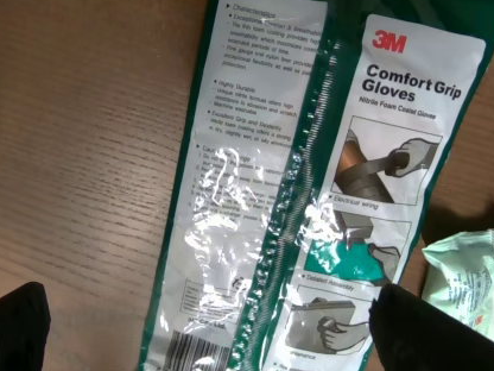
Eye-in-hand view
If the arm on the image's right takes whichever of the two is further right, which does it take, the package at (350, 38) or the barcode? the package
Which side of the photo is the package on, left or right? right
